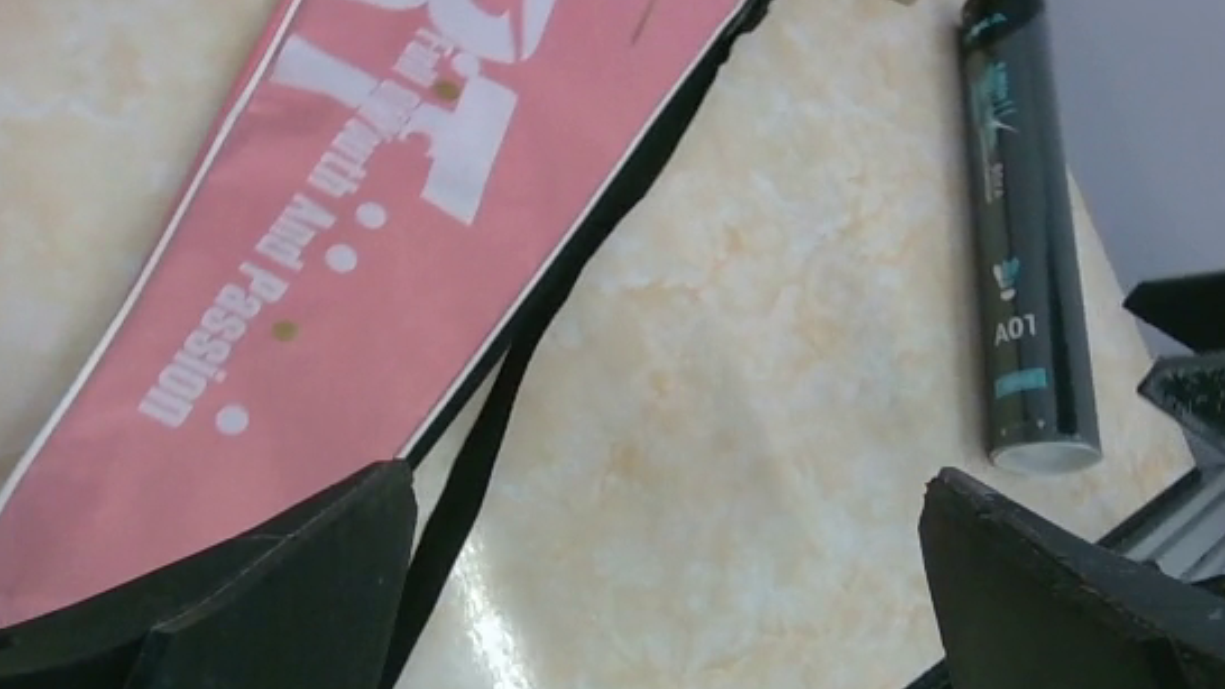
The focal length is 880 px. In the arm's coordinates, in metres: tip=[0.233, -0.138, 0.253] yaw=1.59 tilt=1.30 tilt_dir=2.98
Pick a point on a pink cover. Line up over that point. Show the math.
Pink cover: at (501, 5)
Going straight down, the gripper lands at: (327, 621)
Gap right in the image ≈ 0.036 m
Gap up in the image ≈ 0.299 m
Image right, in the arm's axes = (cos(yaw), sin(yaw)) = (cos(1.59), sin(1.59)) = (-0.019, 1.000)
Image up, in the arm's axes = (-sin(yaw), cos(yaw)) = (-1.000, -0.019)
Move = gap right · image right + gap up · image up = 0.036 · (-0.019, 1.000) + 0.299 · (-1.000, -0.019) = (-0.300, 0.030) m
Target = tip + move = (0.233, -0.138) + (-0.300, 0.030) = (-0.067, -0.108) m
Distance to move = √((-0.300)² + 0.030²) = 0.301 m
Lined up to begin with (within 0.02 m)? 0.301 ≥ 0.02, so no
